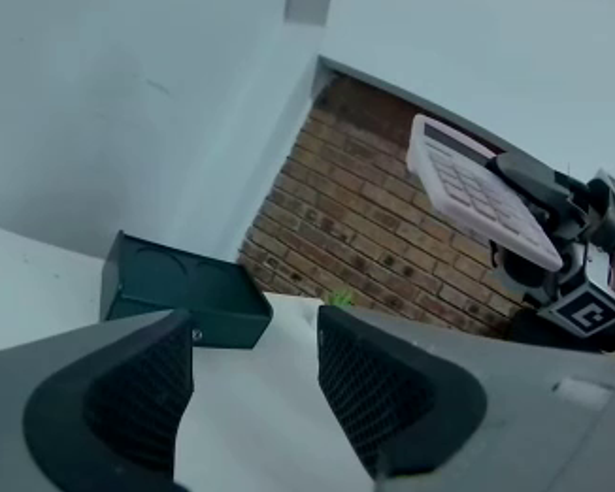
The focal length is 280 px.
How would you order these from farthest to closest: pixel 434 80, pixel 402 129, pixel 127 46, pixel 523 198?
1. pixel 402 129
2. pixel 434 80
3. pixel 127 46
4. pixel 523 198

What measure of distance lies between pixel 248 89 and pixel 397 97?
0.57 metres

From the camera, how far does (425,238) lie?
1.06 metres

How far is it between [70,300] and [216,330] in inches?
8.58

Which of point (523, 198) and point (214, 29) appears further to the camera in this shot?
point (214, 29)

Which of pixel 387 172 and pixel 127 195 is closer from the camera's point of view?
pixel 127 195

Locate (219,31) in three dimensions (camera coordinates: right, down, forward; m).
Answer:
(-0.213, -0.535, 0.555)

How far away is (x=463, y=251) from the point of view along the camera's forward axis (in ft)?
3.45

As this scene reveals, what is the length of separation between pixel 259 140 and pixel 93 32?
0.60 meters

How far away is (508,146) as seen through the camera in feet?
2.73

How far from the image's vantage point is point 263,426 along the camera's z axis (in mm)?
384

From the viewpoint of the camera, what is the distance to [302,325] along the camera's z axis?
0.69 m

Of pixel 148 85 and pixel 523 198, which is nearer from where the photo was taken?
pixel 523 198

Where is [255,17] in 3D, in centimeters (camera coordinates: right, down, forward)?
(-13.6, -65.6, 64.0)

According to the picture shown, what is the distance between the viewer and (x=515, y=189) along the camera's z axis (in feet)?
0.84

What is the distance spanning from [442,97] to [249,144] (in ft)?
2.15

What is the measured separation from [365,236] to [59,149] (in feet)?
3.22

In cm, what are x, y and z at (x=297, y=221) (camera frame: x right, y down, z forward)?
(-3.9, -9.4, 112.0)

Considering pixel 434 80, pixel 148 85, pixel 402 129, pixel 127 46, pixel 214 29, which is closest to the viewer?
pixel 127 46

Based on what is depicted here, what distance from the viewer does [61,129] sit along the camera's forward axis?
1.166 ft

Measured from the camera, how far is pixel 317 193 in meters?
1.09

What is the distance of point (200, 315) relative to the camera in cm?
39.4

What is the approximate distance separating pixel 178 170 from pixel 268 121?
0.33 m
